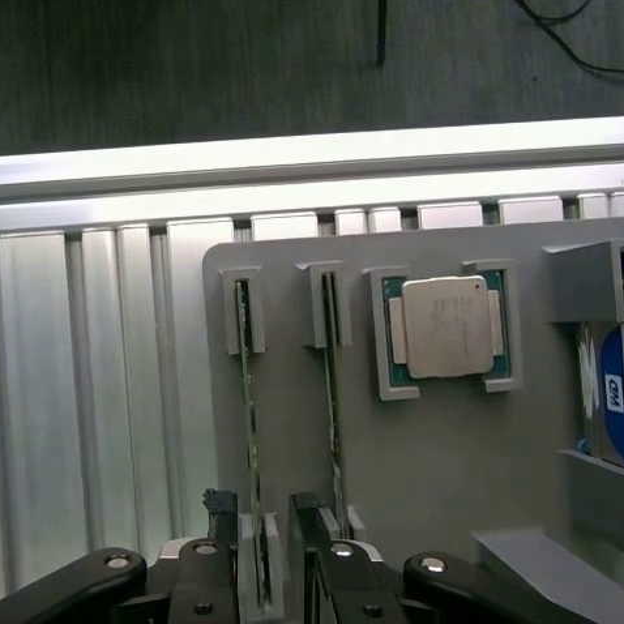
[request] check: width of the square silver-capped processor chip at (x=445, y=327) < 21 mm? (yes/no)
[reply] no
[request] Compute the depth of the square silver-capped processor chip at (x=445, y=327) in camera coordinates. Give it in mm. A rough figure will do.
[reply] around 222 mm
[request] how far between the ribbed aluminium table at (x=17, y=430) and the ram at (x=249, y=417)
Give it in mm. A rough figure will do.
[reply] around 109 mm
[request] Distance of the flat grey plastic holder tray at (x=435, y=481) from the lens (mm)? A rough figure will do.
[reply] around 234 mm
